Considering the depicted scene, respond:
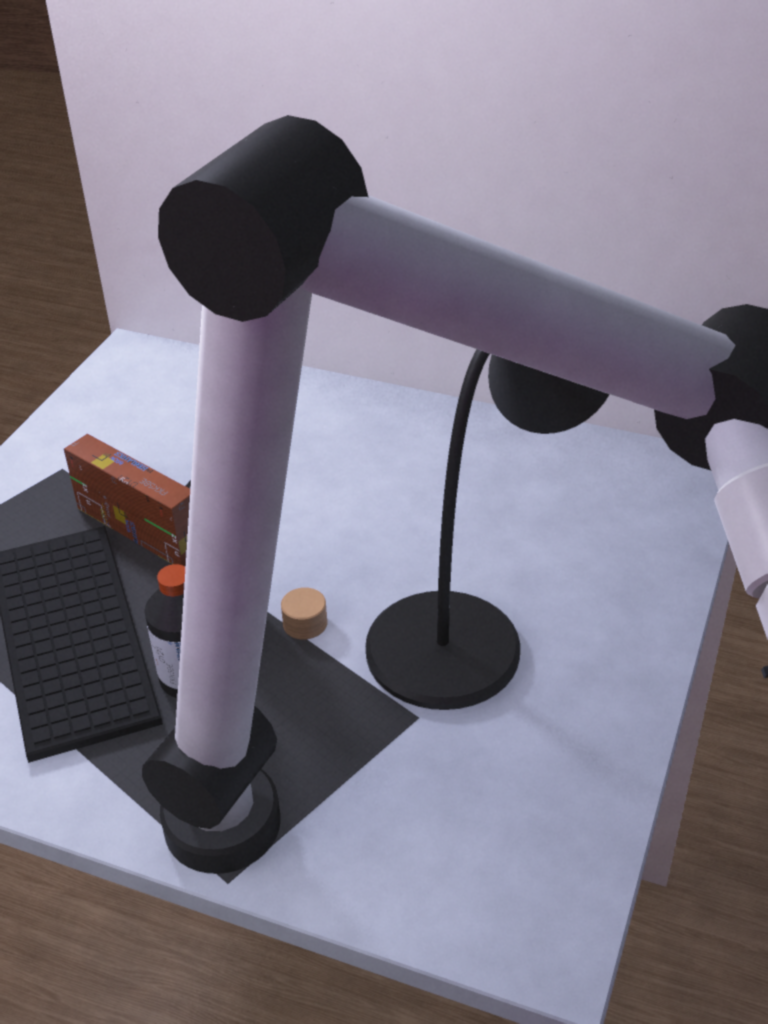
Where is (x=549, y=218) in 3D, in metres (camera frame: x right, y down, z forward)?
(0.187, -0.332, 1.416)

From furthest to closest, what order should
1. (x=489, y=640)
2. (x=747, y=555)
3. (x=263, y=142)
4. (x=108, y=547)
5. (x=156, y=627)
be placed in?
(x=108, y=547) → (x=489, y=640) → (x=156, y=627) → (x=747, y=555) → (x=263, y=142)

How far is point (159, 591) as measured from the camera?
118.9 cm

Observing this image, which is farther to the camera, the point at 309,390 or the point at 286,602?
the point at 309,390

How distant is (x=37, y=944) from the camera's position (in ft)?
6.78

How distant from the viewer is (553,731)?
1.20 m

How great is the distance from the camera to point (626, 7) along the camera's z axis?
1240 millimetres

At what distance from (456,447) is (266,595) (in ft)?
0.97

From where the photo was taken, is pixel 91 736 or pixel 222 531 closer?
pixel 222 531

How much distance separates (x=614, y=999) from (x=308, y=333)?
1.15 m

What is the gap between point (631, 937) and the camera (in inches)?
80.67

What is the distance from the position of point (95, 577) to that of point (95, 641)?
97mm

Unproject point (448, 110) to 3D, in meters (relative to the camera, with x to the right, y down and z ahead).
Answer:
(0.071, -0.442, 1.378)

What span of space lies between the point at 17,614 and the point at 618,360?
0.79m

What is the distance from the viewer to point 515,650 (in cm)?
126.1

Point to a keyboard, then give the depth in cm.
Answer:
[72,645], 128.5 cm

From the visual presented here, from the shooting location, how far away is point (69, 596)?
1.33 meters

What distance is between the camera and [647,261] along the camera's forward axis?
4.608 feet
